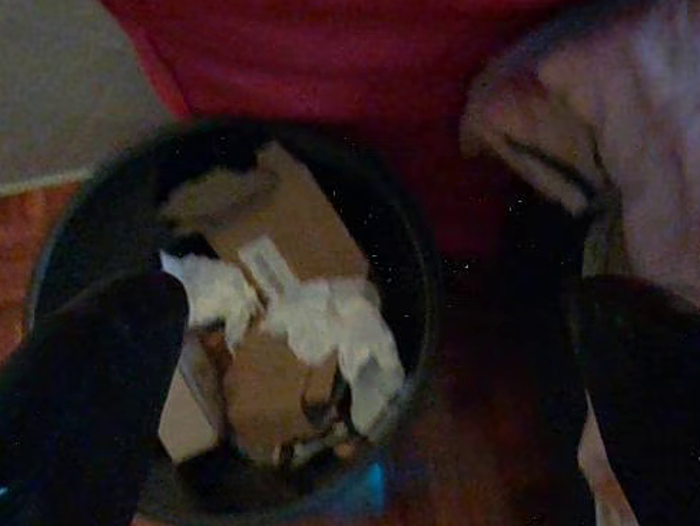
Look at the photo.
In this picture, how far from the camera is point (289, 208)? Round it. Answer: Around 49 cm.
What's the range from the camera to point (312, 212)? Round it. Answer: Around 48 cm.
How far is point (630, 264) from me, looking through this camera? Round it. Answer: Around 32 cm.
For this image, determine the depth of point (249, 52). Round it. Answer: Around 33 cm.
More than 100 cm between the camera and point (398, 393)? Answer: Nope.
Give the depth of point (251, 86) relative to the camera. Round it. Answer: Around 37 cm.
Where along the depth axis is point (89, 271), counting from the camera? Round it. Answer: Around 46 cm.
